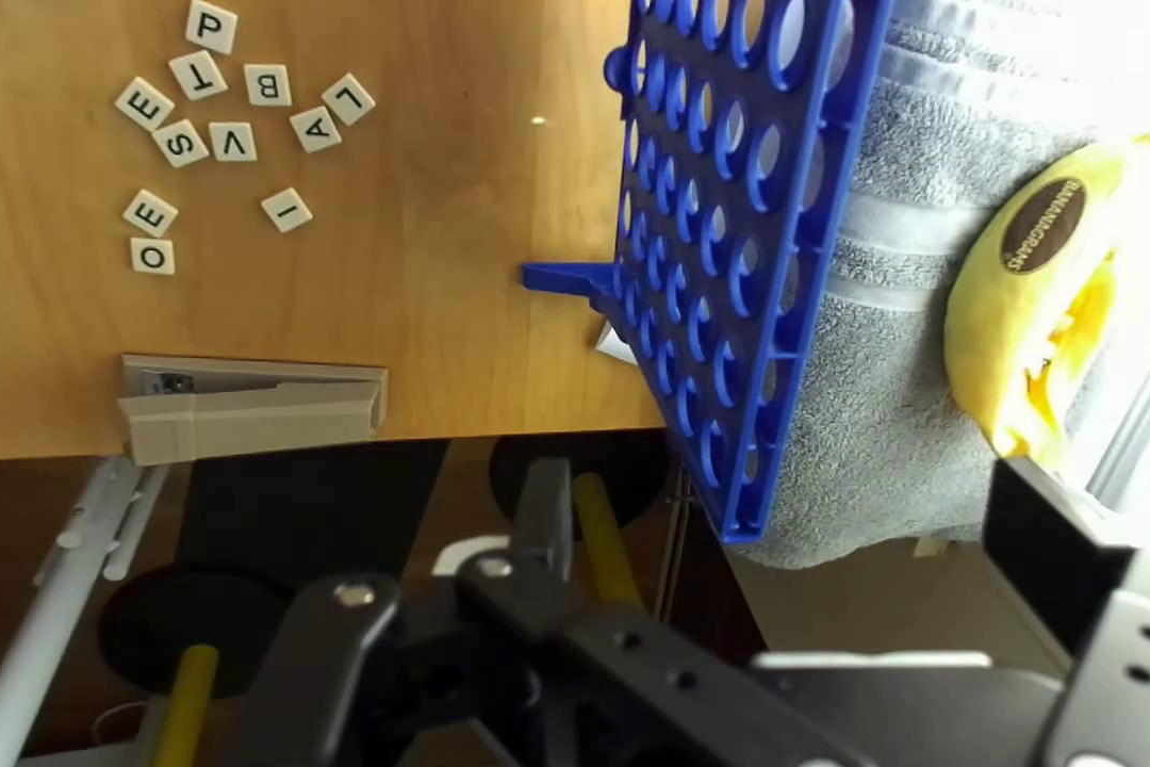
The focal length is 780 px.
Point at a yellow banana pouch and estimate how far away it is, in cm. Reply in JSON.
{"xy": [1032, 296], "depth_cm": 41.2}
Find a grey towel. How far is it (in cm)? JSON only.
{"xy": [985, 110], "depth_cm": 37.9}
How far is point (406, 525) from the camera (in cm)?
148.2
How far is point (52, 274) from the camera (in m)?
0.406
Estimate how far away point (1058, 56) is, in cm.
38.4
